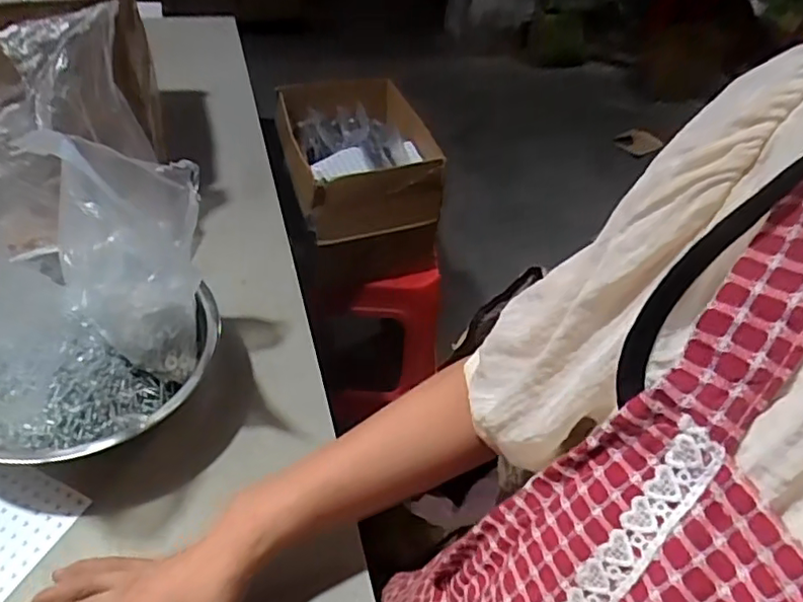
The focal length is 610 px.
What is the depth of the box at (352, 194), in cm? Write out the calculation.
Endpoints: (284, 159), (445, 159)
Physical span ≈ 31.3 cm
Span in pixels = 445 - 284 = 161 px
Distance from the camera = focal length × physical span / span in pixels = 610 × 31.3 / 161 = 118.6 cm
